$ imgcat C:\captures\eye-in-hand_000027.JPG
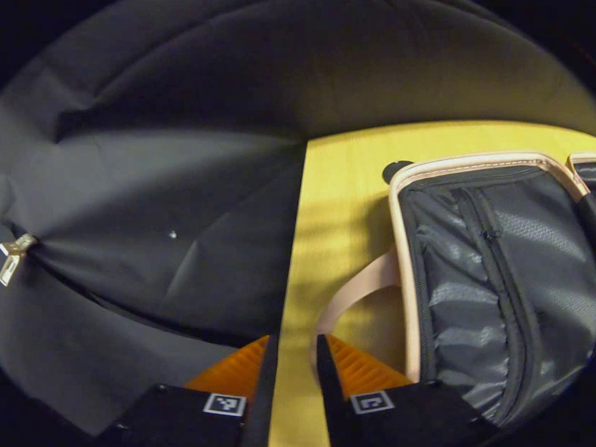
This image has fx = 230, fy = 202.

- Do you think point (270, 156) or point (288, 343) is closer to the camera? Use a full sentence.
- Of point (270, 156) and point (288, 343), the shallower in depth is point (288, 343).
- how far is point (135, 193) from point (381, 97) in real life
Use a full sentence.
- Going straight from point (381, 97) to point (135, 193) covers 43 centimetres.
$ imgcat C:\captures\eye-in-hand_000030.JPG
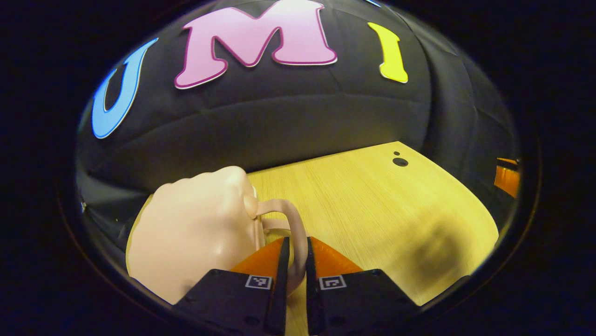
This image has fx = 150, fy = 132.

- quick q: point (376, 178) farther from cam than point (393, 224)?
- yes
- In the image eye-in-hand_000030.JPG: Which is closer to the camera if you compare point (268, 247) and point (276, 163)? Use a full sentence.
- Of point (268, 247) and point (276, 163), the camera is closer to point (268, 247).
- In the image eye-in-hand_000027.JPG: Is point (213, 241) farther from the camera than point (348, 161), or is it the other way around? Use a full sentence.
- Out of point (213, 241) and point (348, 161), the one further from the camera is point (213, 241).
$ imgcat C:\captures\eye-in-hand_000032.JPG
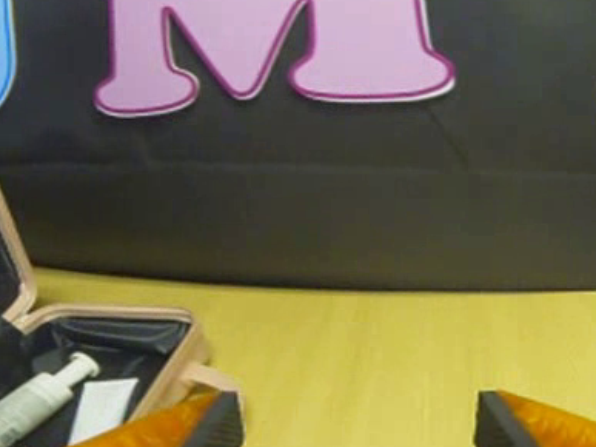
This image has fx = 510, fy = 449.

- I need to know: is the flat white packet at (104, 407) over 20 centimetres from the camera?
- yes
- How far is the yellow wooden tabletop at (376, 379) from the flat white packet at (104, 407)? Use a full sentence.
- The segment joining the yellow wooden tabletop at (376, 379) and the flat white packet at (104, 407) has a length of 27 centimetres.
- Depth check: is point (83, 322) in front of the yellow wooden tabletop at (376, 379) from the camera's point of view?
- no
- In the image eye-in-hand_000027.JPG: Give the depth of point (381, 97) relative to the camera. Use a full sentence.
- Point (381, 97) has a depth from the camera of 28 centimetres.
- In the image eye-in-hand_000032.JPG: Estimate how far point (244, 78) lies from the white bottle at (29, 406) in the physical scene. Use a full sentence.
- The direct distance between the white bottle at (29, 406) and point (244, 78) works out to 42 centimetres.
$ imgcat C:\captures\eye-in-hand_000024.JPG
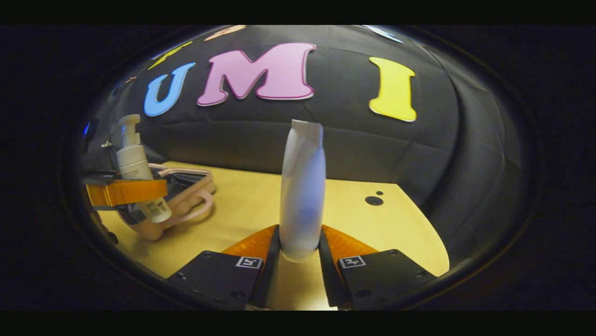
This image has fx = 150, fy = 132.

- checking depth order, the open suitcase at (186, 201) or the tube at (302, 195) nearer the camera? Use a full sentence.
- Of the tube at (302, 195) and the open suitcase at (186, 201), the one nearer the lens is the tube.
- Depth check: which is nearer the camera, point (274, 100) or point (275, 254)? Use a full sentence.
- Of point (275, 254) and point (274, 100), the one nearer the lens is point (275, 254).
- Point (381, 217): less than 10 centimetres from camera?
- no
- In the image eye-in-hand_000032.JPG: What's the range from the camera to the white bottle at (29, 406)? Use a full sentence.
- The white bottle at (29, 406) is at a depth of 40 centimetres.
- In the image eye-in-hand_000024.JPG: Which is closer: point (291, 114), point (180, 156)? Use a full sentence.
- In the comparison between point (291, 114) and point (180, 156), the closer to the camera is point (291, 114).
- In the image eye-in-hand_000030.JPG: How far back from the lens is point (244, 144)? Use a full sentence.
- The photo places point (244, 144) at a depth of 36 centimetres.
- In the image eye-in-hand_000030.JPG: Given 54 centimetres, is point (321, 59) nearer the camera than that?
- yes
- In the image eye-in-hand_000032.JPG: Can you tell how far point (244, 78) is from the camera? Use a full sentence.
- Seen from the camera, point (244, 78) lies at a depth of 47 centimetres.
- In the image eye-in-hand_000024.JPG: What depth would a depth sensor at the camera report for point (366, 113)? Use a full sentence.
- The camera sees point (366, 113) at a depth of 35 centimetres.
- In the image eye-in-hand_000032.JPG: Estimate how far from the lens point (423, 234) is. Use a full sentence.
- The range from the camera to point (423, 234) is 53 centimetres.
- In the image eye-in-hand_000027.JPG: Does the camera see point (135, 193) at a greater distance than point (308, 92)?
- yes
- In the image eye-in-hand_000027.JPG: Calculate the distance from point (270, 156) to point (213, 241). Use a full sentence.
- The segment joining point (270, 156) and point (213, 241) has a length of 22 centimetres.
